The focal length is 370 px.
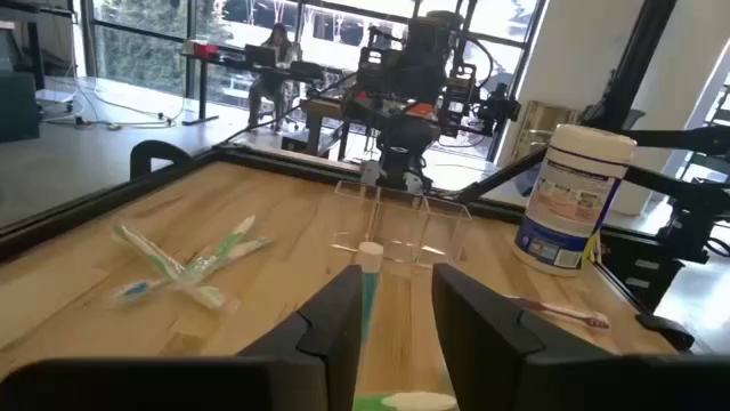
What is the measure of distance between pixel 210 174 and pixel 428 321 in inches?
19.17

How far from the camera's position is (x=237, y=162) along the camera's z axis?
29.63 inches

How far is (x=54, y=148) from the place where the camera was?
2812 millimetres

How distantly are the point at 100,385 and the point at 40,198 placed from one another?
2.76 metres

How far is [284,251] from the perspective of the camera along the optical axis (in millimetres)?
470

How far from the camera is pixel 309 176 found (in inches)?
29.48

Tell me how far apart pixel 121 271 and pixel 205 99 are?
4.78m

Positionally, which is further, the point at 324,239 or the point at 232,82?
the point at 232,82

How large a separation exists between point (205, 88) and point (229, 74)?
360 millimetres

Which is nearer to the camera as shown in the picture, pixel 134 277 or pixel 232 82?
pixel 134 277

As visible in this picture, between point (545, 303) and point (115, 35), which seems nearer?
point (545, 303)

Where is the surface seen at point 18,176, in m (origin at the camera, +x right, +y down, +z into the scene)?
(-2.172, -0.203, 2.277)

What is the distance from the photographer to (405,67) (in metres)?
0.56

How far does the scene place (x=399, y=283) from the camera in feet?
1.49

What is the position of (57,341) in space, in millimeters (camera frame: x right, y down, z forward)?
(-238, 102, 281)

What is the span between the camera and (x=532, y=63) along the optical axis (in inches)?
152.69

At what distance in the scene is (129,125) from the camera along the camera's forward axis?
3.67 metres

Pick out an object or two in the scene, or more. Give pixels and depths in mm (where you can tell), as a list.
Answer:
- cup (399, 223): 633 mm
- upright tube (368, 263)
- pink toothbrush (559, 311): 445 mm
